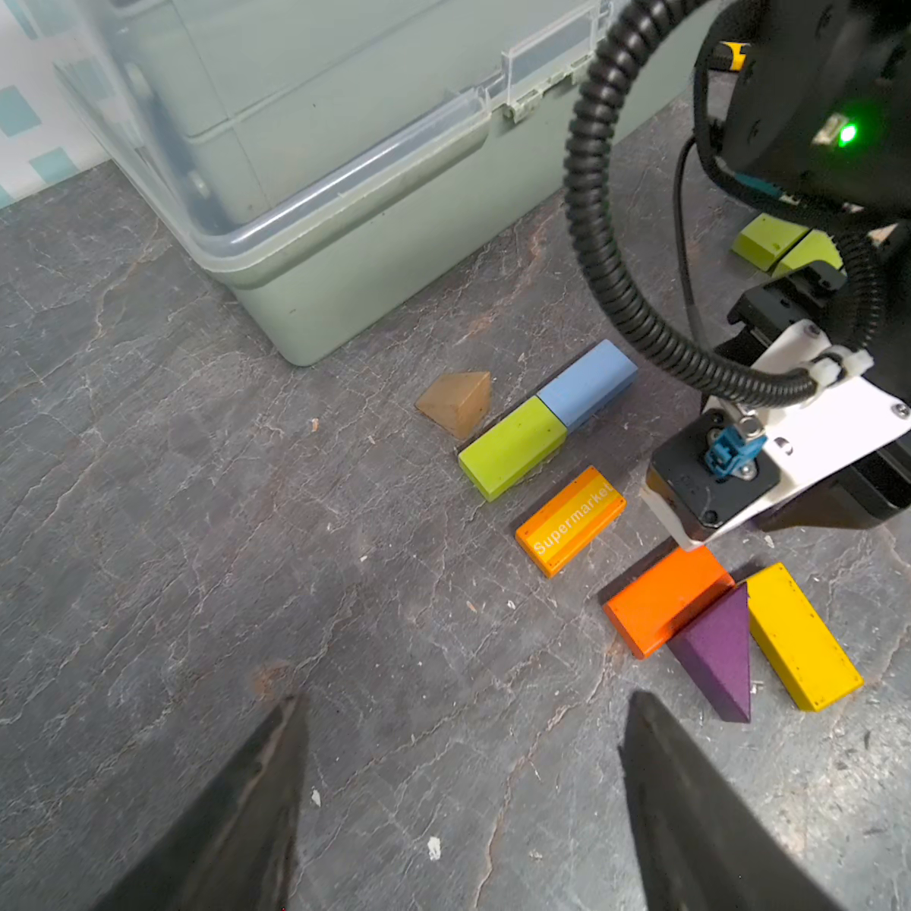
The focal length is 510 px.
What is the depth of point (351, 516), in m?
0.301
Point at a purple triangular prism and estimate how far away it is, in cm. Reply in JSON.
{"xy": [710, 647], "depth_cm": 23.4}
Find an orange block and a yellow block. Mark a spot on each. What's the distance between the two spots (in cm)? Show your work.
Orange block: at (685, 583), depth ≈ 25.9 cm
Yellow block: at (817, 672), depth ≈ 23.9 cm
Offset in the image plane ≈ 6.3 cm
Depth offset = 25.9 − 23.9 = 2.0 cm
Total distance = √(offset in the image plane² + depth offset²) = √(6.3² + 2.0²) = 6.6 cm
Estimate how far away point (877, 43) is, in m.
0.111
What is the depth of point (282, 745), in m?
0.083
